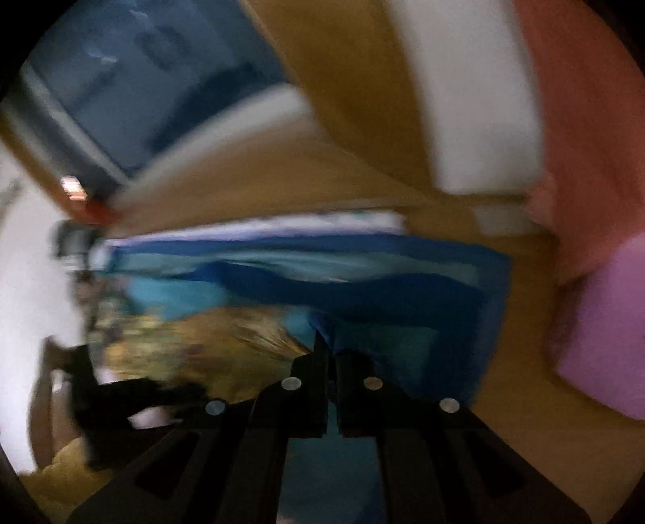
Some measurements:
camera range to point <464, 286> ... 21 cm
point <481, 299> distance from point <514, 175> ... 15 cm
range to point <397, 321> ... 23 cm
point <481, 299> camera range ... 20 cm
